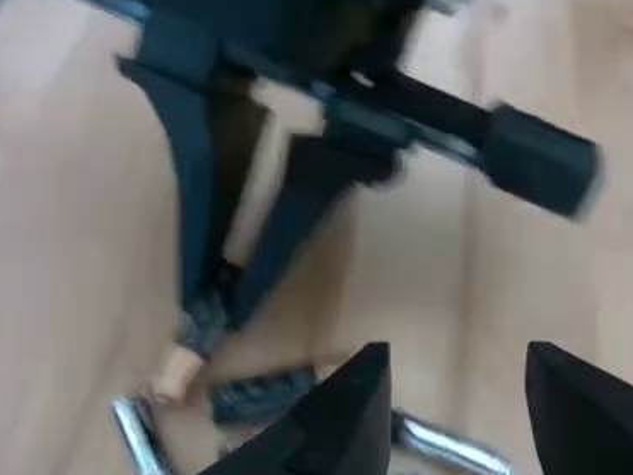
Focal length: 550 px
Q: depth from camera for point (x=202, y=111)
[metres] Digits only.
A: 0.161
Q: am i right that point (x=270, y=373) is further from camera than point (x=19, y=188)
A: nope
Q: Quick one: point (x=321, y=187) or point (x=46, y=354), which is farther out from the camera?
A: point (x=46, y=354)
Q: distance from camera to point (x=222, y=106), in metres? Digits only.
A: 0.170
